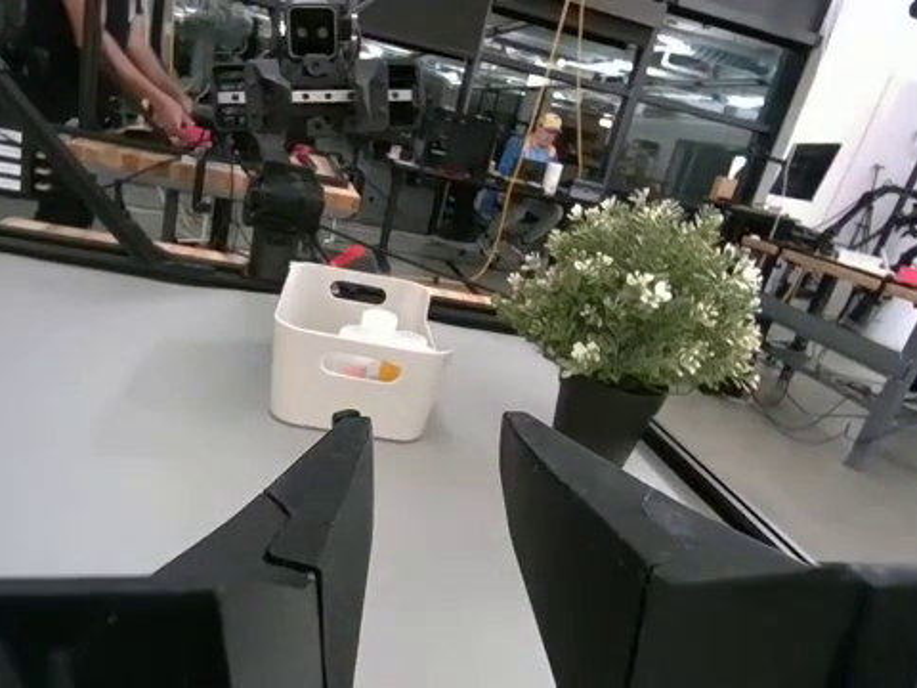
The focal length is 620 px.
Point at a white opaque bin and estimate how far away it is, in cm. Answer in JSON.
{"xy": [316, 392], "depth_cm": 48.0}
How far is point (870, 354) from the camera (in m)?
2.768
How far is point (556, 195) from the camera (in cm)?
414.5
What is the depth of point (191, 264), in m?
0.717
